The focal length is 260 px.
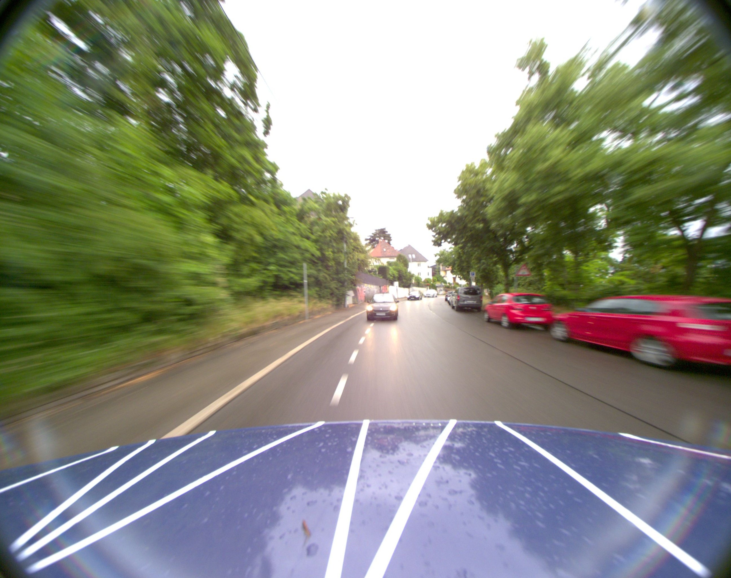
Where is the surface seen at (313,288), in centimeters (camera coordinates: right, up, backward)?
(-372, 26, -1792)

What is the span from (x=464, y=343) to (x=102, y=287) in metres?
8.85

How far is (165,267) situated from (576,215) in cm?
1319

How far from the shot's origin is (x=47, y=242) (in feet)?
12.9

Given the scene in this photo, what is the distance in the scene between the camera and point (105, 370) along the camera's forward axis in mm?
4206

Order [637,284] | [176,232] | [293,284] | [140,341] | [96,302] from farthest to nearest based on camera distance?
[637,284], [293,284], [176,232], [140,341], [96,302]

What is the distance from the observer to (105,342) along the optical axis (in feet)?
14.2

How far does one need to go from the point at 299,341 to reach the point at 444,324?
727cm

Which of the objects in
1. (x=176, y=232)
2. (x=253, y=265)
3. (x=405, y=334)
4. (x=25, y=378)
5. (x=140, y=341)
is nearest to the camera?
(x=25, y=378)

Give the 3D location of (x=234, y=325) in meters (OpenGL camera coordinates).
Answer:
(-4.22, -1.07, -8.21)

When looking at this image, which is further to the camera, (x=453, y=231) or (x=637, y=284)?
(x=637, y=284)

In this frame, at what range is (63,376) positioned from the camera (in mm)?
3633

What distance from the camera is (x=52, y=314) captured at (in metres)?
3.56

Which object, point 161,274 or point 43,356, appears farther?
point 161,274

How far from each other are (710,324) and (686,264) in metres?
12.2

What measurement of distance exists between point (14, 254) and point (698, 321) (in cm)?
1093

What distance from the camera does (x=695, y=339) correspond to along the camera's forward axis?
448 centimetres

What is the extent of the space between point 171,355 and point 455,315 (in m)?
17.7

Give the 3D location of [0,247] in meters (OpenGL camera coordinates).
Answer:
(-4.56, 0.54, -3.19)

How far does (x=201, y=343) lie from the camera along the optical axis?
20.4ft

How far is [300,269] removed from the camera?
672 inches

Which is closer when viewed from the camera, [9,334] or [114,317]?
[9,334]

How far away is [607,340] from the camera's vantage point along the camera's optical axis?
6027 millimetres
